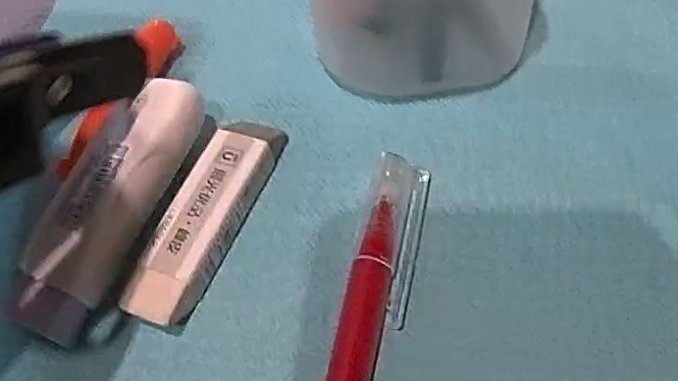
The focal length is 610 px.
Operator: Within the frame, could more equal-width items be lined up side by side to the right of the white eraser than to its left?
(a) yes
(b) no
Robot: a
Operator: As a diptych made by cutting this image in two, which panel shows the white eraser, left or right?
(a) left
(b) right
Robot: a
